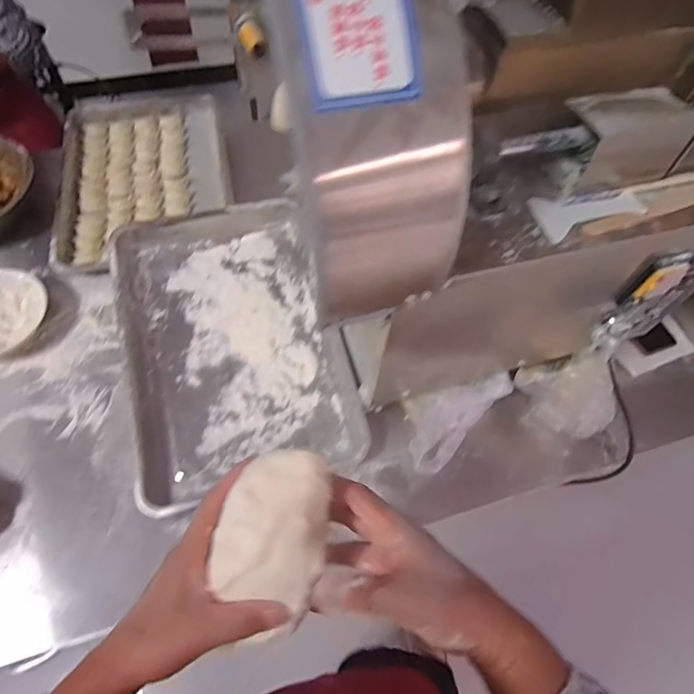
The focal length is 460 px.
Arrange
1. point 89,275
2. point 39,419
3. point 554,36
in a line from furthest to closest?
1. point 89,275
2. point 39,419
3. point 554,36

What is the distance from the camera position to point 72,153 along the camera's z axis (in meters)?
1.031

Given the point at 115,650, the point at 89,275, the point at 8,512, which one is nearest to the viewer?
the point at 115,650

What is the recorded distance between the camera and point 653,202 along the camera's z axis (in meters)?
0.535

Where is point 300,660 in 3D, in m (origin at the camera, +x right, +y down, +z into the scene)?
(-0.086, 0.576, 0.852)

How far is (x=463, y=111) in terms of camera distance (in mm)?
339

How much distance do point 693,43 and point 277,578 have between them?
0.630 metres

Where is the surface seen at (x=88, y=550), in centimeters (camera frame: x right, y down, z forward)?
(-37.1, 29.2, 66.6)

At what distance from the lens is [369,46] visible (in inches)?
12.47

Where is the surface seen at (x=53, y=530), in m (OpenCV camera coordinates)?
(-0.426, 0.267, 0.672)

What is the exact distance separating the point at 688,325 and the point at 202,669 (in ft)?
3.697

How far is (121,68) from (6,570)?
6.909 ft

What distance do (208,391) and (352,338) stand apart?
254 millimetres

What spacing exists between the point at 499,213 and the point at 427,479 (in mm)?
420

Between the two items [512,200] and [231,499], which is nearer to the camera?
[231,499]

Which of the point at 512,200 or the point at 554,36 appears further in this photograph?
the point at 512,200

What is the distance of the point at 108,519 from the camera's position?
2.239 ft

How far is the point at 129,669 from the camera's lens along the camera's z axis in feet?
0.941

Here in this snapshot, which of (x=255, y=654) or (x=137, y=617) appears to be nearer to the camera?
(x=137, y=617)

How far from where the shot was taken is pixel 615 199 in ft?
1.707

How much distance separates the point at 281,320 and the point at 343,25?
0.551 m

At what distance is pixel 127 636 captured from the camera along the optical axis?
0.300 meters

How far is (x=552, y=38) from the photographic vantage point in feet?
1.361
